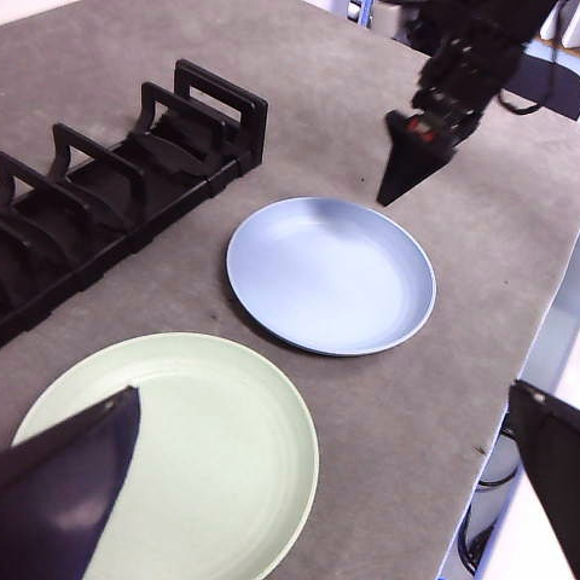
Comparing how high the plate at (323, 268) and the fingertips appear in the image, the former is higher.
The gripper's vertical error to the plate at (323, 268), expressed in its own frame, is 0.10 m down.
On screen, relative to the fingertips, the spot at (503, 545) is lower.
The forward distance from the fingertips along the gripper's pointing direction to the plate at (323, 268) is 0.40 m.
